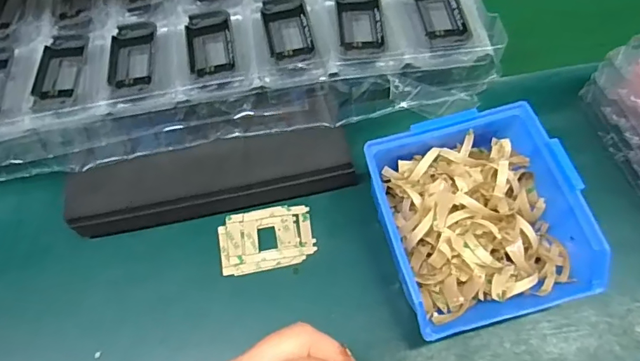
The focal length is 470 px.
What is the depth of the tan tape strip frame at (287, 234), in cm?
36.6
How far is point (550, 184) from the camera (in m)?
0.29
